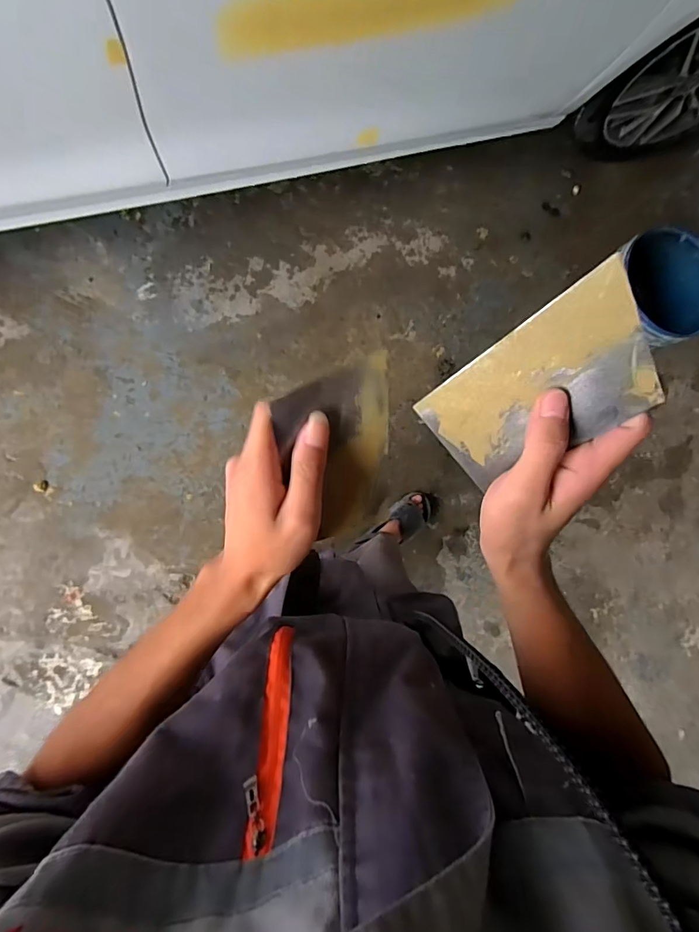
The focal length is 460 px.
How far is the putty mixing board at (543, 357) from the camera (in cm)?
26.0
